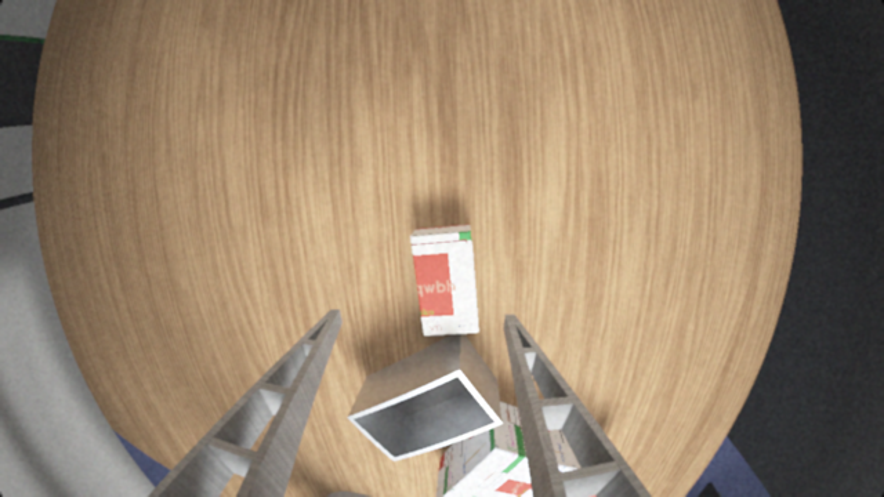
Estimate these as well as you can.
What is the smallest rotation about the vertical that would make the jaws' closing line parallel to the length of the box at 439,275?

83 deg

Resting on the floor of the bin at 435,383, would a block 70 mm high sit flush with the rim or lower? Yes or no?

no

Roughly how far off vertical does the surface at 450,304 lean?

90 deg

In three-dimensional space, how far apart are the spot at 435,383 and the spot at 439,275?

52 mm

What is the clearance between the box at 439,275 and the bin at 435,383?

8 mm

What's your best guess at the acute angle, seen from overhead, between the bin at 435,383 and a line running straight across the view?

33 deg

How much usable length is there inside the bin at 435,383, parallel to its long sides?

69 mm

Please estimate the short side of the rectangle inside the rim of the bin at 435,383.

38 mm

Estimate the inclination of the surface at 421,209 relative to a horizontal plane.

0 deg

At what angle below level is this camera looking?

75 deg

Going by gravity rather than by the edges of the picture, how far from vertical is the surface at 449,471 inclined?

0 deg

